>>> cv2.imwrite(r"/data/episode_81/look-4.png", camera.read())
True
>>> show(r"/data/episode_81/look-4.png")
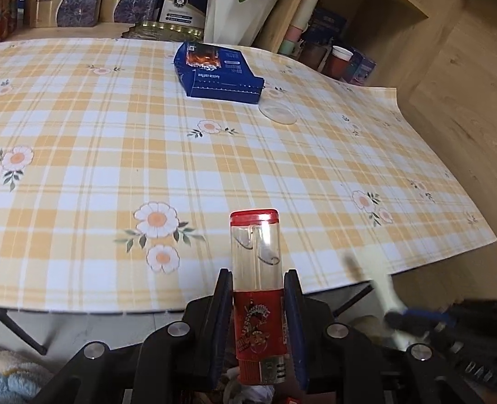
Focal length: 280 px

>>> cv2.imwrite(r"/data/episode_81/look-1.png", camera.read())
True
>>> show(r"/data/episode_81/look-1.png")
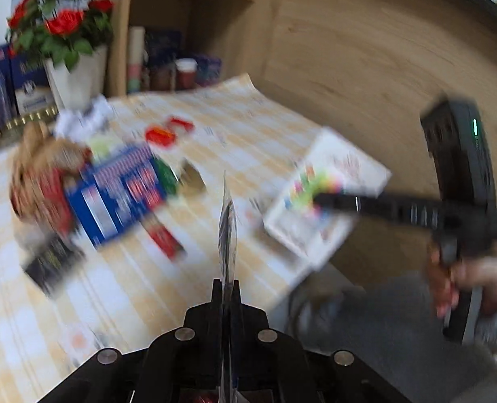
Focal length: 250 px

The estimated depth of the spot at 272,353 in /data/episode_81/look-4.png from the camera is 11.2 cm.
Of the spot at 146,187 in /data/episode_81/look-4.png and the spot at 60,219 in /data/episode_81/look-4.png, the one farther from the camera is the spot at 146,187 in /data/episode_81/look-4.png.
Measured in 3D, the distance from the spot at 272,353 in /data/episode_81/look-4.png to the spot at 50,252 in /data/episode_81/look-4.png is 18.1 cm.
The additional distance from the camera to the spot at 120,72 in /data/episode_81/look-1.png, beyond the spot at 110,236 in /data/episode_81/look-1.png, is 25.2 cm.
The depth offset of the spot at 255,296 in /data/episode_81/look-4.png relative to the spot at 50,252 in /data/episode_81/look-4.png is -6.6 cm.
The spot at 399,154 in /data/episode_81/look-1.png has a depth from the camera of 64.2 cm.
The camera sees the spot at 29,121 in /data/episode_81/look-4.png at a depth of 25.5 cm.
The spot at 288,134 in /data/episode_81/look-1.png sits 59.5 cm from the camera.
